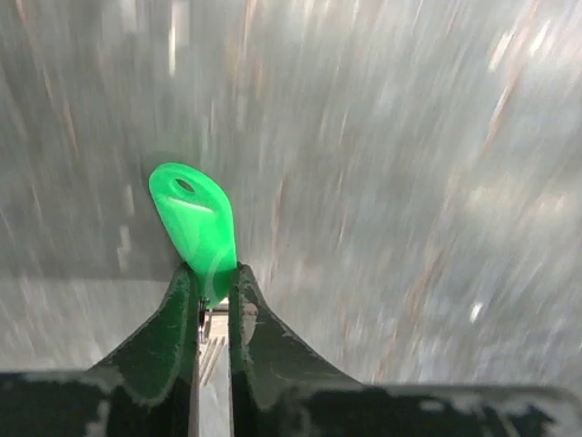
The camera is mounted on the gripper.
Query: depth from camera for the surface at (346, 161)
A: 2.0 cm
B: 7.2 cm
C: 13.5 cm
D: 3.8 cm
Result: C
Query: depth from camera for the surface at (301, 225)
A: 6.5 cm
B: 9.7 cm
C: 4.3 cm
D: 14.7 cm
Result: D
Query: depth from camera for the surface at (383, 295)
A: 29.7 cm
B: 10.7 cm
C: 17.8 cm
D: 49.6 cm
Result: C
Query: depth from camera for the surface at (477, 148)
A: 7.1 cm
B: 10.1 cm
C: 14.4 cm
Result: C
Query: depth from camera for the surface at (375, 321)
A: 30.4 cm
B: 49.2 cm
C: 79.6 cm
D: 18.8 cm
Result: D
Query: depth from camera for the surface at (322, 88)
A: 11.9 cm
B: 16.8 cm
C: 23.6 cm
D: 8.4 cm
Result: A
